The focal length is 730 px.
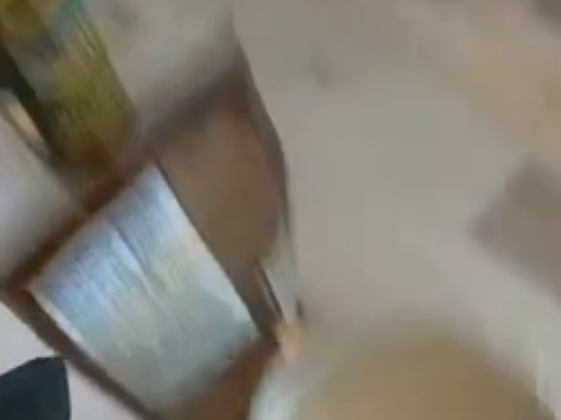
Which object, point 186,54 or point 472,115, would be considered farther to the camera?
point 186,54

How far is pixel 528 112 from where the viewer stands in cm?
29.6

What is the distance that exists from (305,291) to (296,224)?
29mm

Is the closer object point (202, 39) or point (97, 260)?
point (97, 260)

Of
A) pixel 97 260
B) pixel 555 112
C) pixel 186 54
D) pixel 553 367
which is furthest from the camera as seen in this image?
pixel 186 54

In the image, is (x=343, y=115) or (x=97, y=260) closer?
(x=97, y=260)

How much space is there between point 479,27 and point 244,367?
7.41 inches

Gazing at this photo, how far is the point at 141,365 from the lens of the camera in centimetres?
18.3

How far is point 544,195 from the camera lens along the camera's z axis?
276 mm

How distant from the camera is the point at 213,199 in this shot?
177mm

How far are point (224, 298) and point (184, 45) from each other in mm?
179

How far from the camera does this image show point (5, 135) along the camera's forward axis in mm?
326

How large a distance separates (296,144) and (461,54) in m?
0.082

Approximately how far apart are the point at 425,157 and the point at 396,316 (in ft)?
0.226

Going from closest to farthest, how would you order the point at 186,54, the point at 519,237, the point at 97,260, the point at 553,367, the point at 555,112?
the point at 97,260
the point at 553,367
the point at 519,237
the point at 555,112
the point at 186,54

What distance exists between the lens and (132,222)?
0.163 meters

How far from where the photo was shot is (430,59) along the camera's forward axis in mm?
316

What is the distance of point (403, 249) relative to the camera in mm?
272

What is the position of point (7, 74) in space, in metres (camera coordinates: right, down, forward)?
(-0.097, -0.048, 0.259)

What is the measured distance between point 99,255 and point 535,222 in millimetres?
175

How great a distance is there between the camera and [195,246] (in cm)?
17.8

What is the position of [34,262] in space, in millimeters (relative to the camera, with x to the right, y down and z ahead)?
(-53, 11, 153)

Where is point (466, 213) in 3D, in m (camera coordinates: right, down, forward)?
(0.070, 0.002, 0.276)
